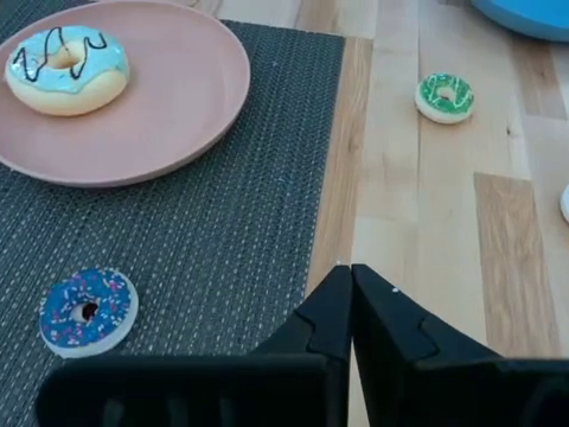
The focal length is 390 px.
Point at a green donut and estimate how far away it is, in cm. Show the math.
Pixel: (446, 93)
Endpoints: (421, 82), (472, 104)
Span in the image = sqrt((472 - 421)**2 + (104 - 82)**2) = 56 px
Real span ~ 4.5 cm
Depth = focal length * real span / span in the image = 390 * 4.5 / 56 = 31.3 cm
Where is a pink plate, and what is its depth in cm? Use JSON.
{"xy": [114, 147], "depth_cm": 27.6}
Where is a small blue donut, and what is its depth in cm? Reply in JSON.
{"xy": [80, 333], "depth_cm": 19.9}
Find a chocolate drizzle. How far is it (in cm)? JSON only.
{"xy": [21, 57], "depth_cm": 27.6}
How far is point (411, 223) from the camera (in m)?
0.27
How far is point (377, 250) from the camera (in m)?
0.26
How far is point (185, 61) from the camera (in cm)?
32.8
